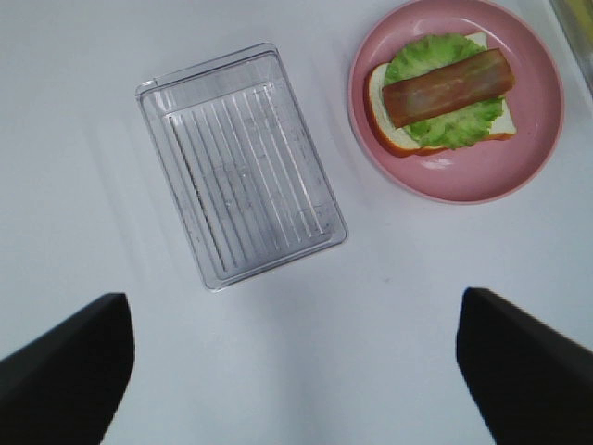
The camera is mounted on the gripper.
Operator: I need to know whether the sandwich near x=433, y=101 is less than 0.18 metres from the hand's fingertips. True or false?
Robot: false
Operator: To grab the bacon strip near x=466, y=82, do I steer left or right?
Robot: Looks like right.
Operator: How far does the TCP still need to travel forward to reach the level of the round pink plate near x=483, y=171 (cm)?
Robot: Close to 33.2 centimetres.
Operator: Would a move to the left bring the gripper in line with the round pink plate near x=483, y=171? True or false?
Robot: false
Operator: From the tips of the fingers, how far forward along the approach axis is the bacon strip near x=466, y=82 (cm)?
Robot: 34.3 centimetres more.
